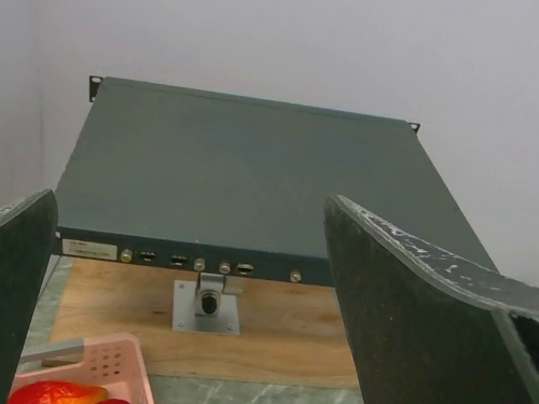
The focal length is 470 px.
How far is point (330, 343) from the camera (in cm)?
69.9
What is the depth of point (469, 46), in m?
0.686
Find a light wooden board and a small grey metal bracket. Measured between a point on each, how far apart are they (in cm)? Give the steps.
Light wooden board: at (290, 349), depth ~ 67.9 cm
Small grey metal bracket: at (204, 312), depth ~ 69.6 cm
Offset in the image plane ~ 13.5 cm
Depth offset = 69.6 - 67.9 = 1.7 cm
Straight-line distance = sqrt(offset in the image plane**2 + depth offset**2) = sqrt(13.5**2 + 1.7**2) = 13.6 cm
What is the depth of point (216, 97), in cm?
64.6
